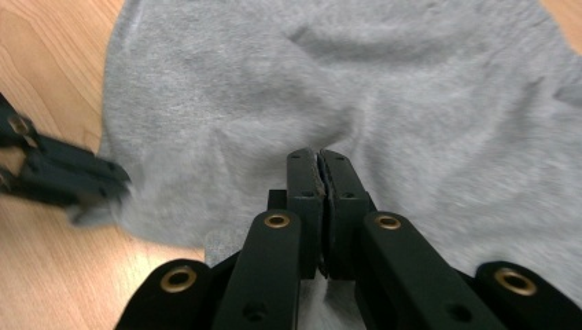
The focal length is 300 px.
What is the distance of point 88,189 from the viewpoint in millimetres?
133

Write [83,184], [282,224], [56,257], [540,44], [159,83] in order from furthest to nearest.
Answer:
[540,44], [159,83], [56,257], [83,184], [282,224]

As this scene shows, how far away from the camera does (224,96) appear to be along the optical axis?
0.597 ft

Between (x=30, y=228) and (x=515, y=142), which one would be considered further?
(x=515, y=142)

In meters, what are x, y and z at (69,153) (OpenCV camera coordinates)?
(-0.100, -0.005, 0.134)

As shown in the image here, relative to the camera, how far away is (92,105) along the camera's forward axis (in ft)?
0.606

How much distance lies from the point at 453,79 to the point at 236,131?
15.1 centimetres

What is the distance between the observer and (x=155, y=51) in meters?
0.191

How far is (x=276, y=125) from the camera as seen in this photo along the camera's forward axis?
175mm

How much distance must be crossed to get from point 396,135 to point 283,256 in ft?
0.458

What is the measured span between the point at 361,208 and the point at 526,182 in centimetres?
15.2

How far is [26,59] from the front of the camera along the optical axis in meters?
0.194

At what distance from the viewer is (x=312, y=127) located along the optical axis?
177 millimetres

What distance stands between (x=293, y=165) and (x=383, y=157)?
0.294ft

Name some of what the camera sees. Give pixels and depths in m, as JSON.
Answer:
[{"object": "fabric", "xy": [357, 90], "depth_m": 0.192}]

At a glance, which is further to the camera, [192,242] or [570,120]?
[570,120]

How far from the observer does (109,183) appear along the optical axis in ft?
0.476

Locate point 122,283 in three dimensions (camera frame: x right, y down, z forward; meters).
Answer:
(-0.084, 0.060, 0.149)
